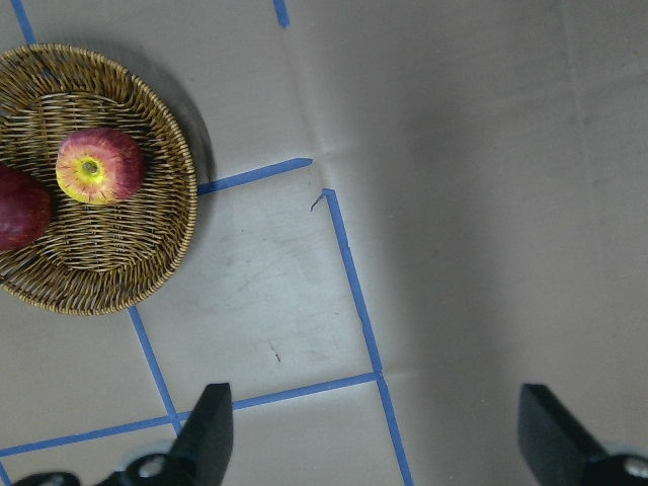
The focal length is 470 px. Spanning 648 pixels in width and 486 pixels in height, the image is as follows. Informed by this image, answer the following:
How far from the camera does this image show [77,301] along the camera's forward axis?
469mm

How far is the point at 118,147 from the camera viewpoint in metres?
0.416

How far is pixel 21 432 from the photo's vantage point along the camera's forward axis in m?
0.537

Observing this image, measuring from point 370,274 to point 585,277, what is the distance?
8.24 inches

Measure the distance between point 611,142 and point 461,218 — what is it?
0.487 ft

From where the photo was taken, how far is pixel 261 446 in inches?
20.59

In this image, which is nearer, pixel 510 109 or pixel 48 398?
pixel 510 109

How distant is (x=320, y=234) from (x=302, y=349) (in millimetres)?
126

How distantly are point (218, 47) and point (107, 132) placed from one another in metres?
0.126

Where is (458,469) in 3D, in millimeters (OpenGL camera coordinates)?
(143, -250, -514)

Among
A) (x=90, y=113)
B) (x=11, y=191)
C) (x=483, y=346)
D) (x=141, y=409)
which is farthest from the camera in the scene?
(x=141, y=409)

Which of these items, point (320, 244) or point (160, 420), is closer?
point (320, 244)

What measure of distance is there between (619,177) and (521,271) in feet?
0.401

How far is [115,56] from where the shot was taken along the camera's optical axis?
0.438 m

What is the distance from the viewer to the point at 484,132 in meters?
0.432

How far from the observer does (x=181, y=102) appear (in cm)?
44.4

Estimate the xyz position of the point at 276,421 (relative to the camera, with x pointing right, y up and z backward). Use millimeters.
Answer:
(-57, -198, -515)

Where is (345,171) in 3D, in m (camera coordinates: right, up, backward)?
(0.017, 0.068, -0.449)

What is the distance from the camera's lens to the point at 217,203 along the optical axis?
1.521 feet

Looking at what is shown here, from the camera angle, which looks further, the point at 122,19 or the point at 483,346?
the point at 483,346

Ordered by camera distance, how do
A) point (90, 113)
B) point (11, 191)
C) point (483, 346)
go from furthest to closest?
1. point (483, 346)
2. point (90, 113)
3. point (11, 191)

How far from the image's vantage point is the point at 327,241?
0.465 metres

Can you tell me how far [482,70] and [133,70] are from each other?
1.059 feet
